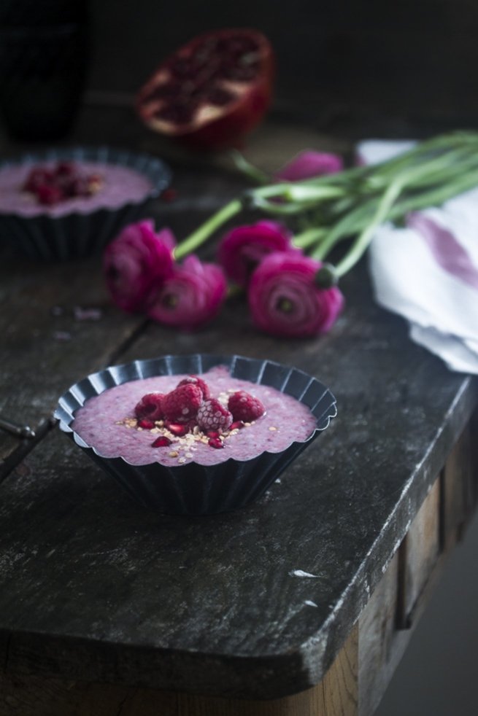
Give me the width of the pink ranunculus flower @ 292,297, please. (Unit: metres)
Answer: 0.046
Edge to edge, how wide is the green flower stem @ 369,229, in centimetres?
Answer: 0.5
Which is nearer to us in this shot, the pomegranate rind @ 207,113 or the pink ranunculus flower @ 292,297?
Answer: pink ranunculus flower
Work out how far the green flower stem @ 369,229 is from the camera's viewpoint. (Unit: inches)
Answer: 34.9
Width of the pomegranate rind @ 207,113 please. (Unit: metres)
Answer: 0.090
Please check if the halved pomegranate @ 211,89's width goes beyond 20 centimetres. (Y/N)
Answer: N.
